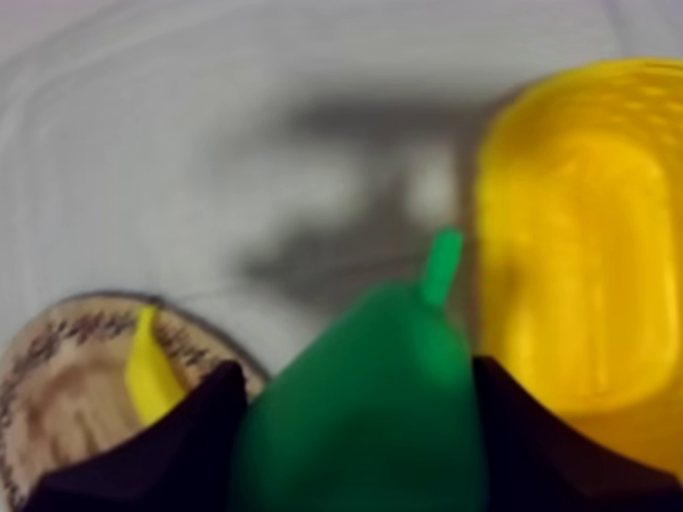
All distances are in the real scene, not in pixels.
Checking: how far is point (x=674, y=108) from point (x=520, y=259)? ~13.8 cm
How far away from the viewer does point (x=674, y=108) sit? ~25.7 cm
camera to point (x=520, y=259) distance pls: ~32.4 cm
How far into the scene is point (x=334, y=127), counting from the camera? ~34.1 cm
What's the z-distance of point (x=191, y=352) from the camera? ~33.8 cm
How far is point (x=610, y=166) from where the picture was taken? ~31.5 cm
